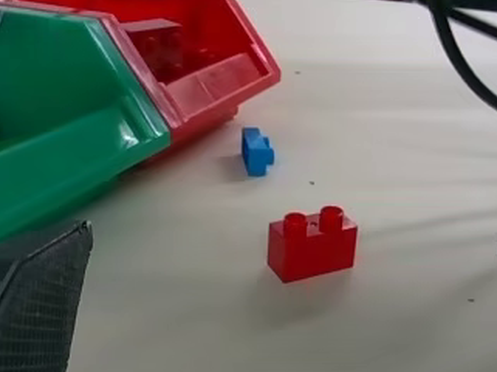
Q: What is the length of the red block seen at [310, 245] at its widest or tallest, whichever is longer?
A: approx. 3.6 cm
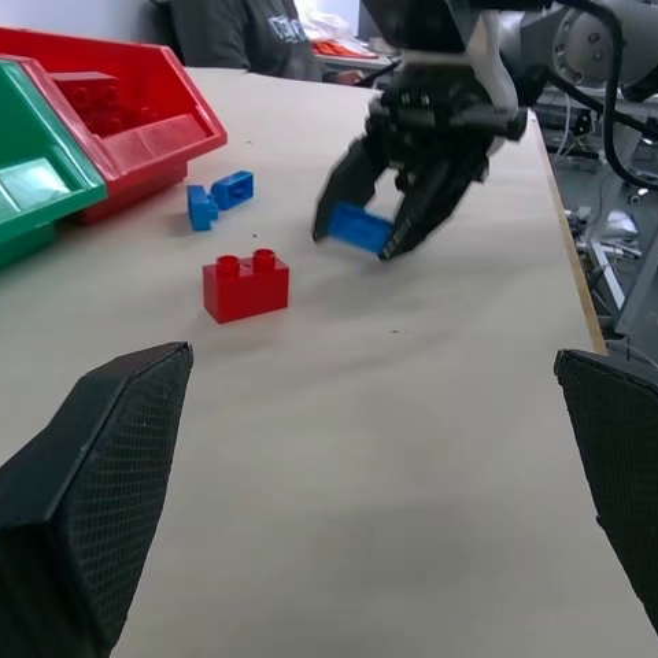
Q: What is the length of the blue block seen at [355, 226] at its widest or tallest, whichever is longer?
A: approx. 3.2 cm
